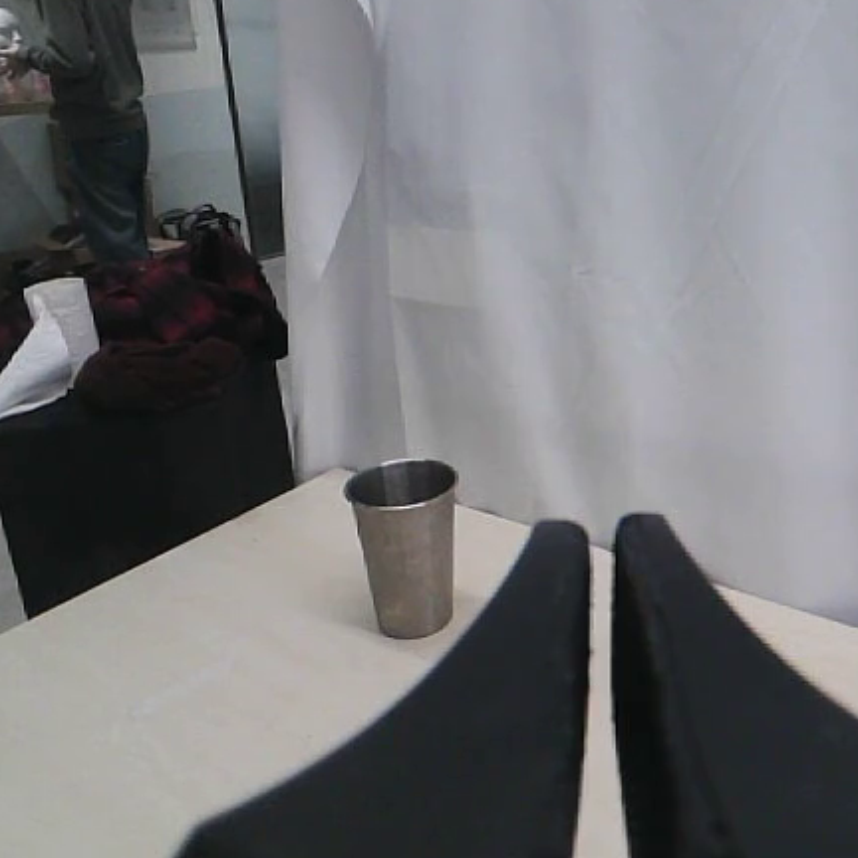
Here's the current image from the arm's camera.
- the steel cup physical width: 7.3 cm
